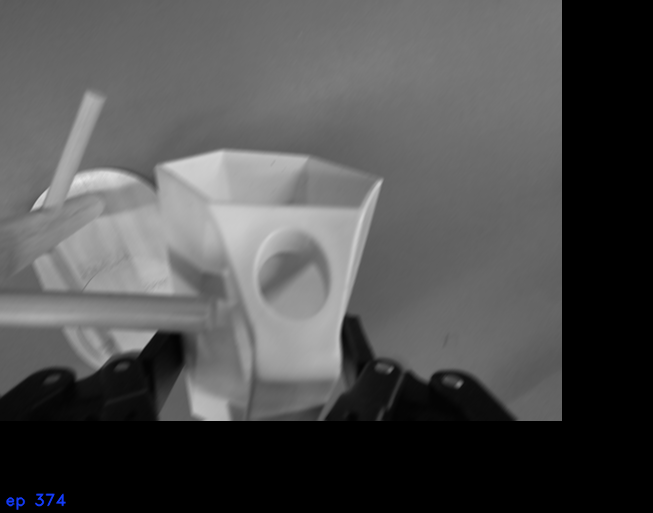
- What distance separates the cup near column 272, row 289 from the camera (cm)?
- 13.0 centimeters
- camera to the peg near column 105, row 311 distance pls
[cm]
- 8.9 centimeters
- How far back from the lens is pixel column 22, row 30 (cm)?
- 29.6 centimeters
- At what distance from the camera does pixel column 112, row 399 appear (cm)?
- 9.2 centimeters
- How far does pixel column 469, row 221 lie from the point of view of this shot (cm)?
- 48.5 centimeters
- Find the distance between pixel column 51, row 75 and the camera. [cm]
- 30.7 centimeters
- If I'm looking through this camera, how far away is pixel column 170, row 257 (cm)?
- 14.6 centimeters
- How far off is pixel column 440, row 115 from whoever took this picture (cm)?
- 44.5 centimeters
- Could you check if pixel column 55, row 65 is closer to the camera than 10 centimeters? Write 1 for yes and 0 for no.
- 0
